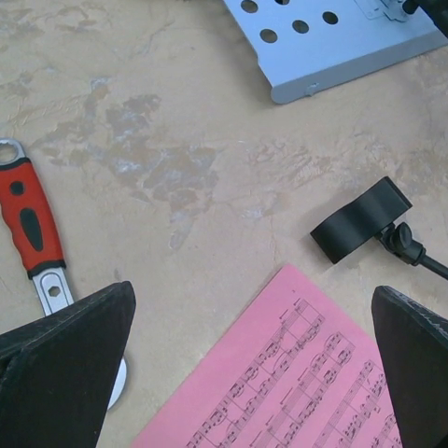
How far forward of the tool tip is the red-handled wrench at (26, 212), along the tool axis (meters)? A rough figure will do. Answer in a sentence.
Only counting the approach direction, the red-handled wrench at (26, 212) is forward of the fingertip plane by 0.15 m.
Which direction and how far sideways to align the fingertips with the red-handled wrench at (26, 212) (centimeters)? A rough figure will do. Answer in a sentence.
The side-to-side move that centers the gripper on the red-handled wrench at (26, 212) is 20 cm left.
